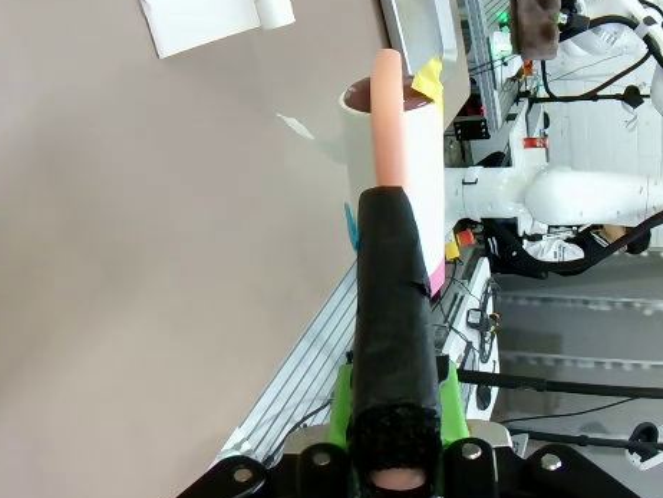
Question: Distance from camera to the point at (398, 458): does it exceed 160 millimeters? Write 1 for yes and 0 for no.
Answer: 0

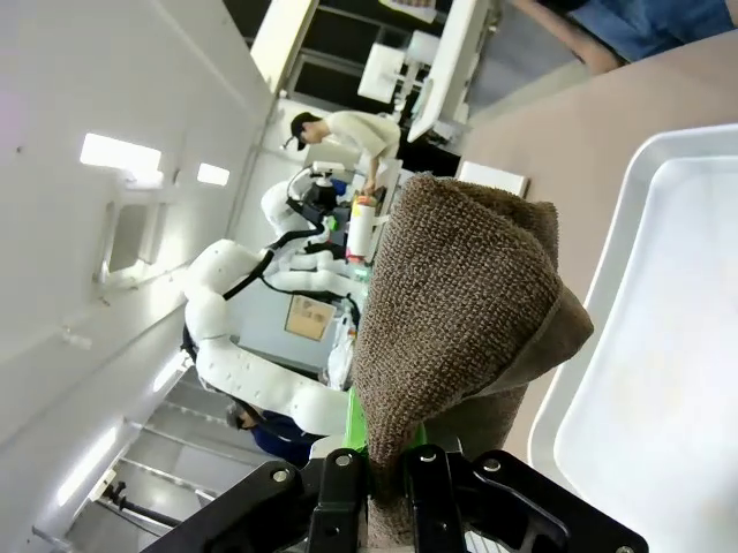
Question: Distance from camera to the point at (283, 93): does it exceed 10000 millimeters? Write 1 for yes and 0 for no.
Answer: 0

